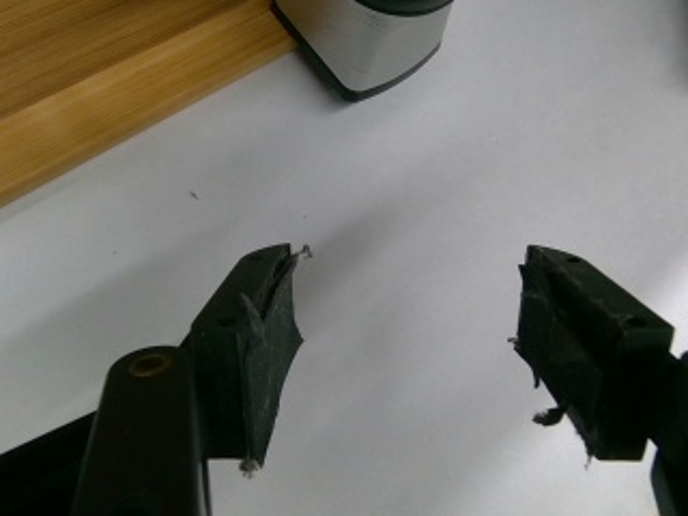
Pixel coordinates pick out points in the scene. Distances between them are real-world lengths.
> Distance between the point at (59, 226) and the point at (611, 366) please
165 mm
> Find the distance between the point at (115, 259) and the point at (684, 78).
279 mm
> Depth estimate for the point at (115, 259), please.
161 mm
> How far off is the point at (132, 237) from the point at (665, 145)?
242 mm
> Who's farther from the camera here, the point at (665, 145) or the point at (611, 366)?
The point at (665, 145)
